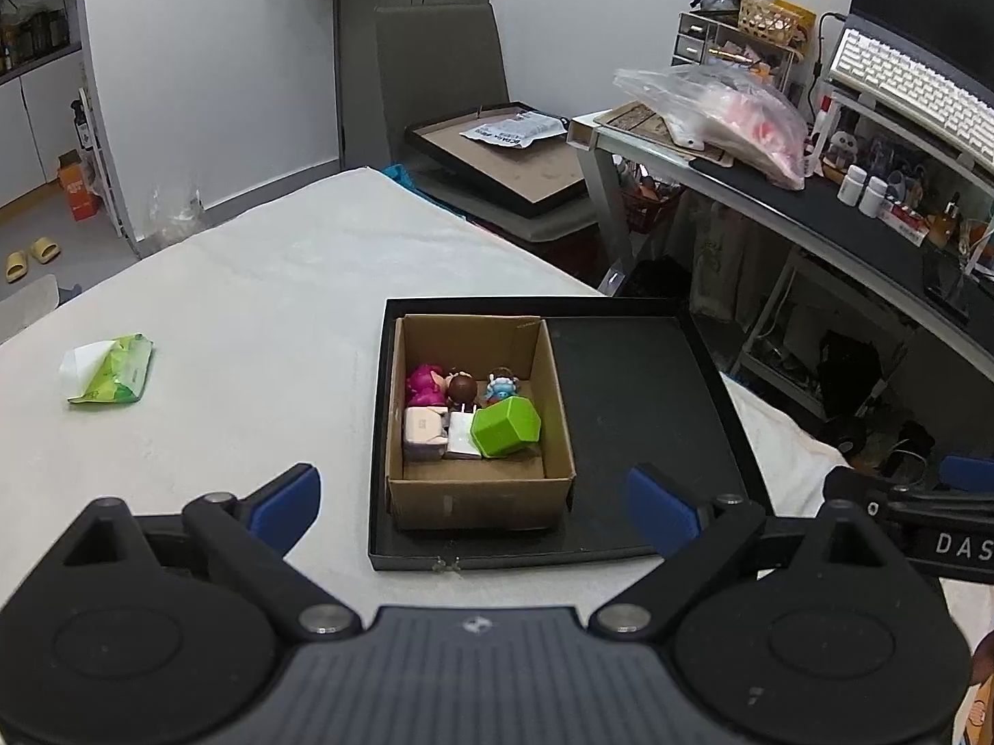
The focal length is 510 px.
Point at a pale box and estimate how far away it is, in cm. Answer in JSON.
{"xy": [423, 433], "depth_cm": 45.3}
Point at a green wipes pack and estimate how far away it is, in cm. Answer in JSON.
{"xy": [110, 369], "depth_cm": 48.6}
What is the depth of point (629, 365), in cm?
59.2
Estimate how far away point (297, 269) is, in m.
0.699
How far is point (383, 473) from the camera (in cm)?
46.8
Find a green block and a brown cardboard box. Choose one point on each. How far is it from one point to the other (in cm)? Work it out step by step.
Green block: pixel (505, 427), depth ~ 45.0 cm
Brown cardboard box: pixel (481, 498), depth ~ 38.1 cm
Gap across the image ~ 5.0 cm
Depth gap = 45.0 - 38.1 = 6.9 cm
Straight-line distance = sqrt(gap across the image**2 + depth gap**2) = sqrt(5.0**2 + 6.9**2) = 8.5 cm
